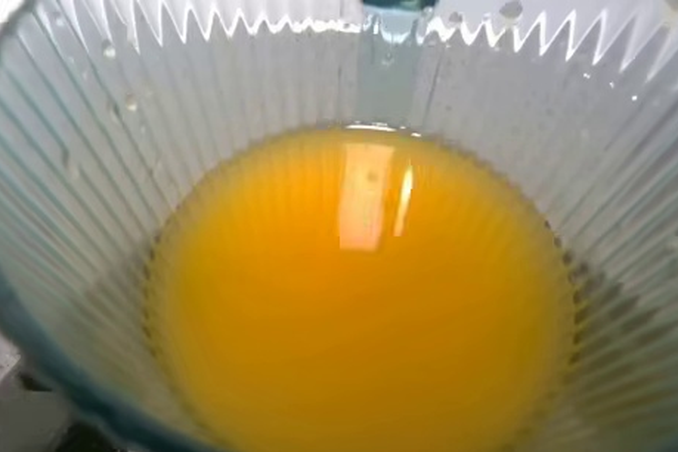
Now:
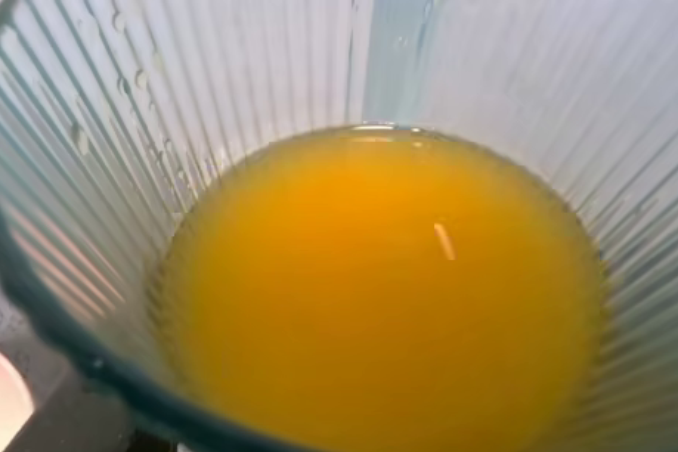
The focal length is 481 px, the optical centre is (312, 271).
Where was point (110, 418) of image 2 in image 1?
on the gripper
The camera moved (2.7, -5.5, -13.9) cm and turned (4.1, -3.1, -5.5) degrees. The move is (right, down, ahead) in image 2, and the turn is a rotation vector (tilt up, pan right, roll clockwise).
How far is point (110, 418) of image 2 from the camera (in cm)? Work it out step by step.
Same point in image 1: it moves with the camera, so can't triangulate
Depth ≈ 7.7 cm
